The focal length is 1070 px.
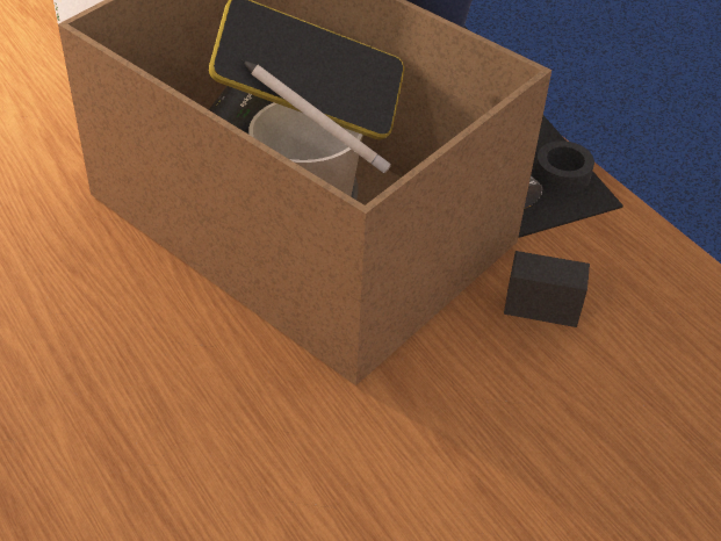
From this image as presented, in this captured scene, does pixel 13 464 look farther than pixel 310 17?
No

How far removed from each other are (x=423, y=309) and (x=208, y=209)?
0.574 ft

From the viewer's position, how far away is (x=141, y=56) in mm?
857

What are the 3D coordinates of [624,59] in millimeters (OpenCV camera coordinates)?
(571, -458, 2357)

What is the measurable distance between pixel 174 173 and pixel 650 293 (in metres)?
0.380

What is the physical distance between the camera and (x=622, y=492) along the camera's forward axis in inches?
28.46

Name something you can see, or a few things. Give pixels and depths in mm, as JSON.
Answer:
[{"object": "pen", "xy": [318, 116], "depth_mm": 751}, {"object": "block", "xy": [547, 288], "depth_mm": 797}, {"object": "phone", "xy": [308, 66], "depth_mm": 771}]

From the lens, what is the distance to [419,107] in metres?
0.862

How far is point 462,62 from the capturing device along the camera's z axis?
80.3 cm

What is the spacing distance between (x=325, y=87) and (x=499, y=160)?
0.135 metres

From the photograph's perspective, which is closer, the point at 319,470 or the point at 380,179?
the point at 319,470

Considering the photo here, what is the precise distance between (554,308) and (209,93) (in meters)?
0.364

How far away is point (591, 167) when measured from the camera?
0.919 m

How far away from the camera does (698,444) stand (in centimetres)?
75.3

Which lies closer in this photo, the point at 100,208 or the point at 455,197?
the point at 455,197

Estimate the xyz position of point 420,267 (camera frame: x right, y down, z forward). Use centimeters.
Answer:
(4.2, -0.2, 75.5)

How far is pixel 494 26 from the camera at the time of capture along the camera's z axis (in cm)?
243.3

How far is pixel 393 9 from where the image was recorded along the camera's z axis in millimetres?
821
